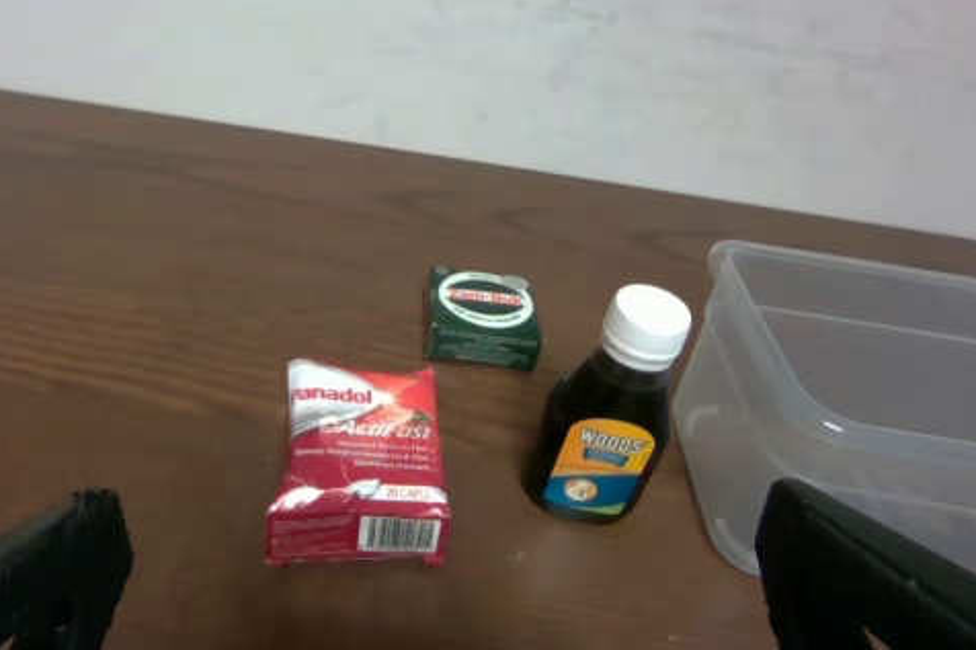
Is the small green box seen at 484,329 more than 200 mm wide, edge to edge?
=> No.
